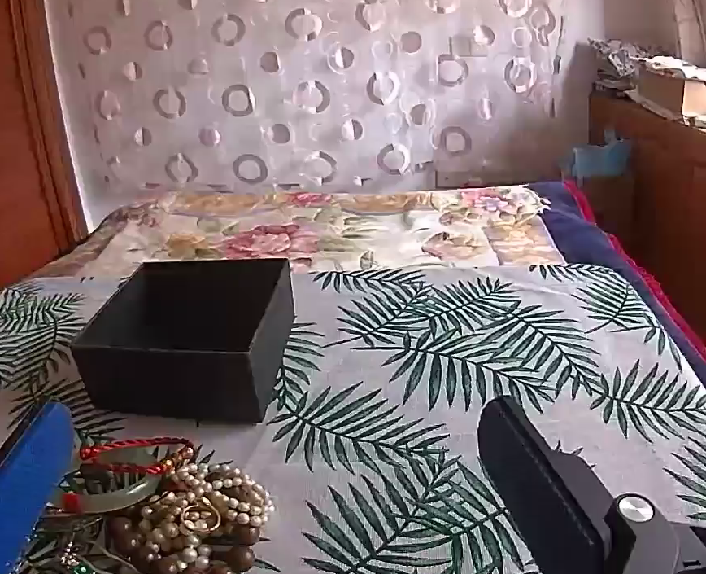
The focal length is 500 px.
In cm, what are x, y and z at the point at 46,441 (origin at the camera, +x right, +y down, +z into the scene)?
(-6.4, 3.4, 8.9)

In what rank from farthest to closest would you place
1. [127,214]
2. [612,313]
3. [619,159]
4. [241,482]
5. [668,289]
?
[619,159] → [668,289] → [127,214] → [612,313] → [241,482]

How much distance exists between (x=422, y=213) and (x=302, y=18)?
113.5cm

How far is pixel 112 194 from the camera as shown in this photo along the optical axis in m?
2.265

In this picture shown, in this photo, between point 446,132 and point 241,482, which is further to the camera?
point 446,132

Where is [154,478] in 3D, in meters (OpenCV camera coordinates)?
(-0.103, 0.105, 0.242)

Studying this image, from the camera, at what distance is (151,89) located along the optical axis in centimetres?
204.1

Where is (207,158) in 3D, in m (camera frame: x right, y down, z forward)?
(-0.665, -0.597, 2.202)

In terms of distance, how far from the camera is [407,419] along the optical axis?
1.009ft

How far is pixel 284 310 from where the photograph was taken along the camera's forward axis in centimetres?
37.3

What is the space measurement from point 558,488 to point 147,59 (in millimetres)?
2375

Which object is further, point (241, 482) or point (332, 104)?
point (332, 104)

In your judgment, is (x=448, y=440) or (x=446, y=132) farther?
(x=446, y=132)

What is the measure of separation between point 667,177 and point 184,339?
173.2 centimetres

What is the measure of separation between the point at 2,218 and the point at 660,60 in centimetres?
222.3

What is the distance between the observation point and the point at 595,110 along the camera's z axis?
77.71 inches

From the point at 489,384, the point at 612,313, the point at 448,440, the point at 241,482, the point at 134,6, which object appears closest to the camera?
the point at 241,482

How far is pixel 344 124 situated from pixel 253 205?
813 millimetres

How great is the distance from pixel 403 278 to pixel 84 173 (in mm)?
2292

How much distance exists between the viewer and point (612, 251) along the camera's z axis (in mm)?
1102

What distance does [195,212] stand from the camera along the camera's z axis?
1.468 meters

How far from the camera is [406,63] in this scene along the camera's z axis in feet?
6.567

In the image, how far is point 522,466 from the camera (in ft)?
0.294
